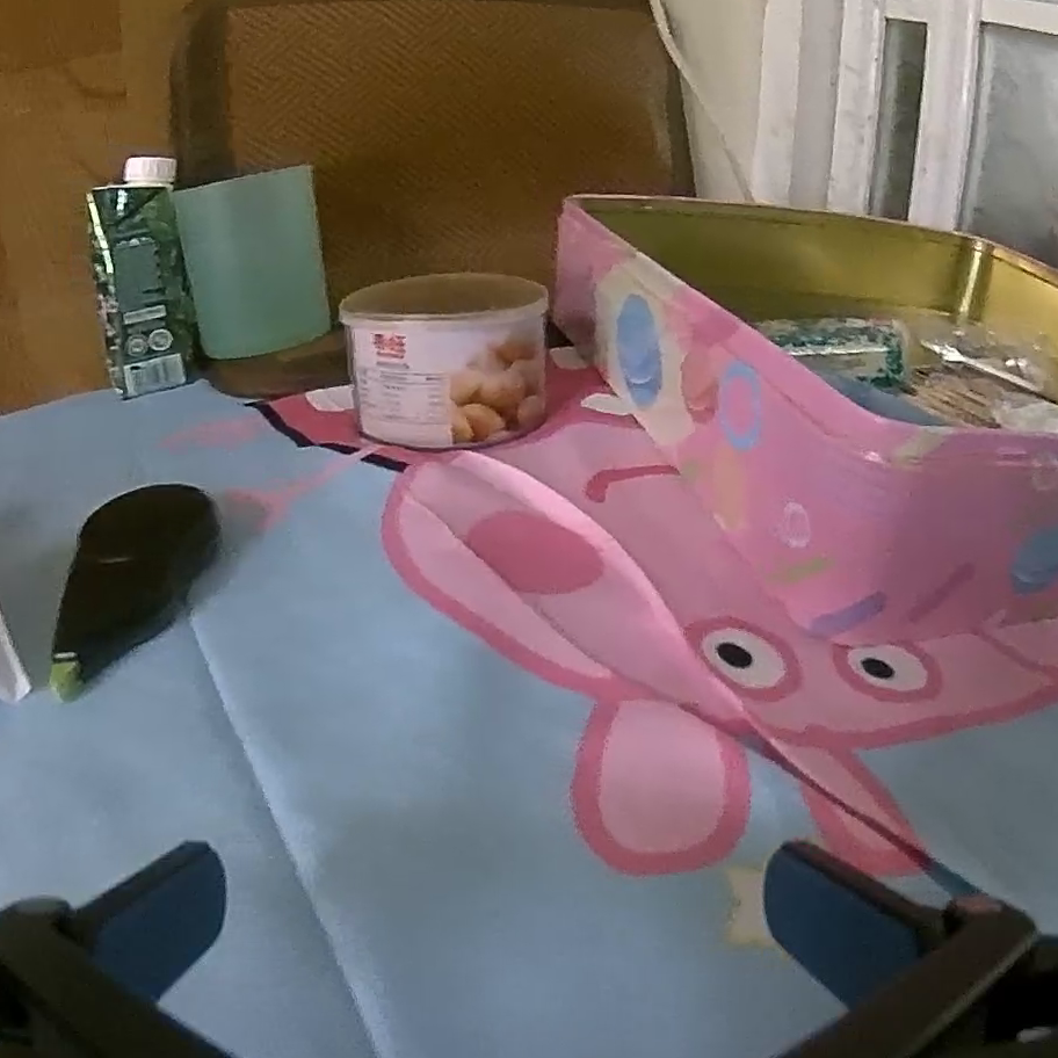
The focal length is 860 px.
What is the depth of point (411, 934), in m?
0.164
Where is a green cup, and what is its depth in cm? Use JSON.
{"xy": [254, 259], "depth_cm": 41.3}
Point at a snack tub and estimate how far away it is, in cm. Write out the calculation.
Location: (446, 357)
Edge pixels: (349, 373), (545, 348)
Apparent size = √((545 − 349)² + (373 − 348)²) = 198 px
True size ≈ 7.8 cm
Distance = focal length × true size ÷ apparent size = 860 × 7.8 ÷ 198 = 33.9 cm
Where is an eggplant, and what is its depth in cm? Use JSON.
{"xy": [138, 572], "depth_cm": 24.1}
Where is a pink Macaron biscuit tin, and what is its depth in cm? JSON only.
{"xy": [730, 433], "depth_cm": 26.5}
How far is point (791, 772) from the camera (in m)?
0.197
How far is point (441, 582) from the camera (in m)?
0.247
